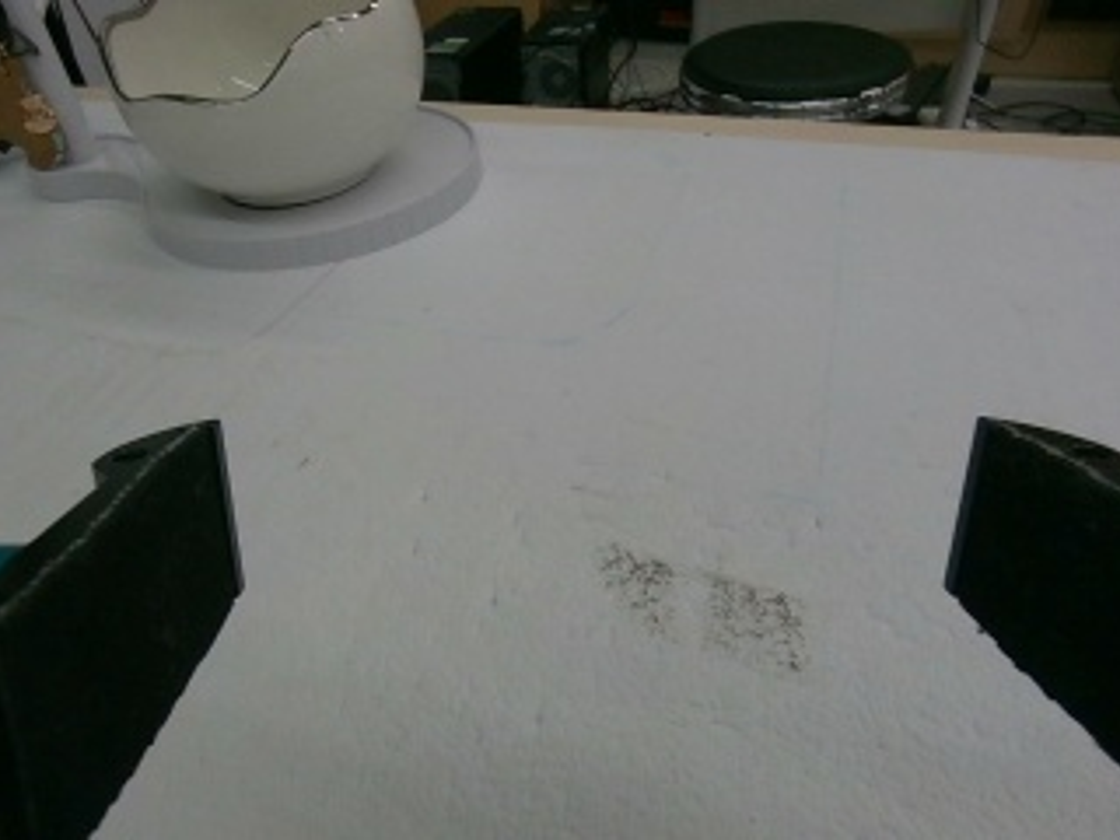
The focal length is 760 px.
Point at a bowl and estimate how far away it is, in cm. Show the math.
Position in the image: (267, 85)
Edges: (120, 103), (414, 103)
Size in pixels = 414 − 120 = 294 px
Actual size ≈ 11.8 cm
Distance from the camera = focal length × actual size / size in pixels = 760 × 11.8 / 294 = 30.5 cm
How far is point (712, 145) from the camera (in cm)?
38.8
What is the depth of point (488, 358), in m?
0.27
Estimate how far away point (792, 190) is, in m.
0.34
